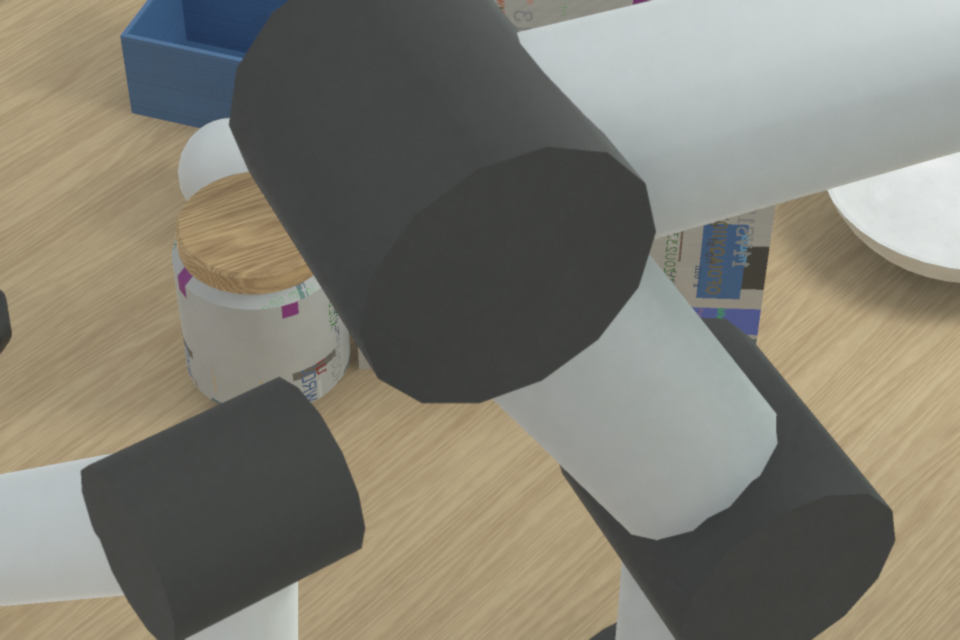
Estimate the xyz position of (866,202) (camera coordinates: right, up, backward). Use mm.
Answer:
(223, 68, -1176)

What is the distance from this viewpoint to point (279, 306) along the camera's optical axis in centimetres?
101.0

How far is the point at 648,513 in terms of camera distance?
0.726 meters

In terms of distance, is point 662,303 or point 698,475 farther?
point 698,475

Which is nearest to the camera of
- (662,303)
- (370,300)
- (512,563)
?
(370,300)

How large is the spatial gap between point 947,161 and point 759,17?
61.4cm

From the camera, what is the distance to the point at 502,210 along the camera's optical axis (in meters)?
0.555

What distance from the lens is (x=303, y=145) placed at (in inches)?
22.91

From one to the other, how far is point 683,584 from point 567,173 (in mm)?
230

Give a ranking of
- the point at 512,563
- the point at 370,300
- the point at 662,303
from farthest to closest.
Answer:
the point at 512,563 → the point at 662,303 → the point at 370,300

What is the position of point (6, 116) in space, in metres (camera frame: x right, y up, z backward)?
(-0.290, 0.125, -1.245)

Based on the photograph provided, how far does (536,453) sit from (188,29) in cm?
40.8

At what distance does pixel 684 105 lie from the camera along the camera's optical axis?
1.968 ft

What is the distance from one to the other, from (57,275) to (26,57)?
0.679 ft

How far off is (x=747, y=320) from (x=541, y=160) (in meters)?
0.520

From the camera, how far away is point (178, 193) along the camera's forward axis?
119.5 centimetres

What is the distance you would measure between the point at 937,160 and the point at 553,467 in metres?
0.329

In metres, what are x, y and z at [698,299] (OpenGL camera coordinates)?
(0.112, 0.011, -1.044)

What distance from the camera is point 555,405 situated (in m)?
0.657

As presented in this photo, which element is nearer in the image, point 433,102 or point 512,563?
point 433,102

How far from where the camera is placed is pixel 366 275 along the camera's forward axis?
0.552 metres

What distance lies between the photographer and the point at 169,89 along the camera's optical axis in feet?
4.014
